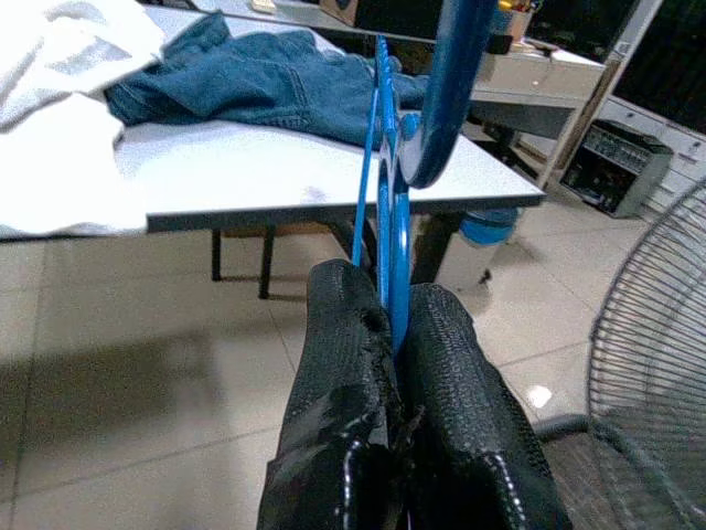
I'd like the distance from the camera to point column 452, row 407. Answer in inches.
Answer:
approximately 2.4 in
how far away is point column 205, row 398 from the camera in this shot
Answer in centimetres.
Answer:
approximately 100.3 cm
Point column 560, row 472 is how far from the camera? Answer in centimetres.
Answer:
approximately 51.3 cm
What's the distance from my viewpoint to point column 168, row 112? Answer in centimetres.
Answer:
approximately 40.0 cm
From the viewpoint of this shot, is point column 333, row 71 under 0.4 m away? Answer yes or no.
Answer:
no
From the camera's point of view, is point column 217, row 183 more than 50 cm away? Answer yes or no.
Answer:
no
